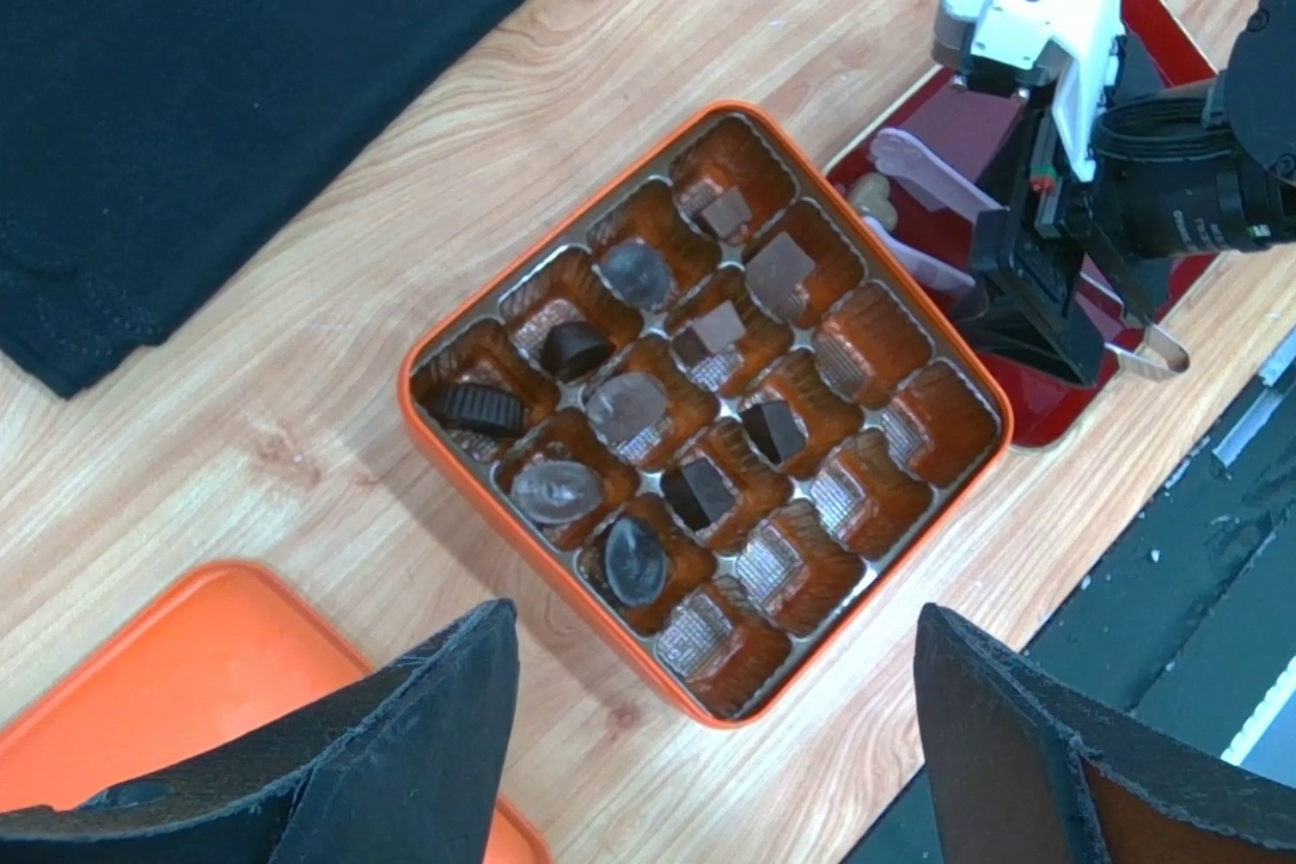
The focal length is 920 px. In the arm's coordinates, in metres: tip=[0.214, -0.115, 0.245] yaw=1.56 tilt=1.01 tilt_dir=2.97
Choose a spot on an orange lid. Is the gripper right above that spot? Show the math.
Orange lid: pixel (125, 676)
Spot straight below the gripper: (576, 620)
Offset right in the picture ≈ -0.162 m
Offset up in the picture ≈ -0.023 m
Picture right, in the arm's axes = (cos(yaw), sin(yaw)) = (cos(1.56), sin(1.56)) = (0.011, 1.000)
Picture up, in the arm's axes = (-sin(yaw), cos(yaw)) = (-1.000, 0.011)
Move = offset right * picture right + offset up * picture up = -0.162 * (0.011, 1.000) + (-0.023) * (-1.000, 0.011) = (0.021, -0.162) m
Target = tip + move = (0.214, -0.115) + (0.021, -0.162) = (0.235, -0.277) m
Distance to move = sqrt(0.021^2 + (-0.162)^2) = 0.163 m
Lined up (within 0.02 m)? 0.163 >= 0.02, so no
